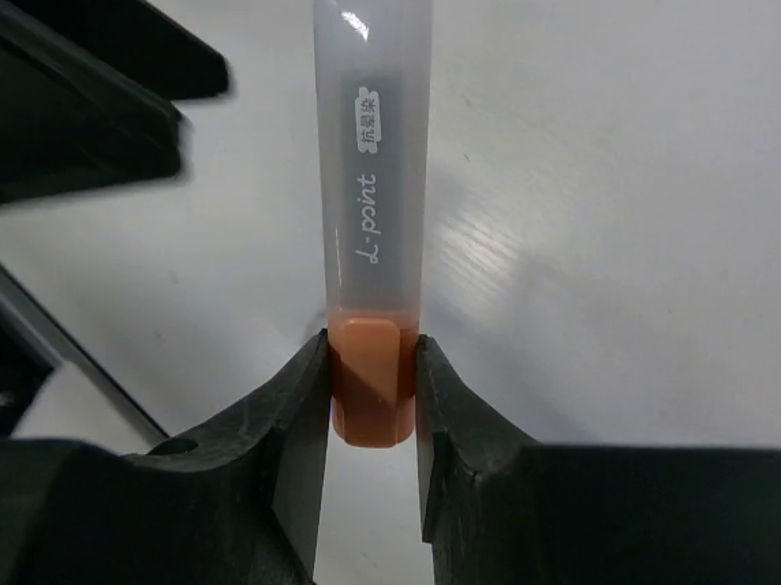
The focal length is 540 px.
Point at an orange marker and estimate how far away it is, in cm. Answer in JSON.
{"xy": [372, 11], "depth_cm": 10.4}
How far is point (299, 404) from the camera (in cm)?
9.5
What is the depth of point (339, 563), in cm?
30.9
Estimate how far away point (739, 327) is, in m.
0.260
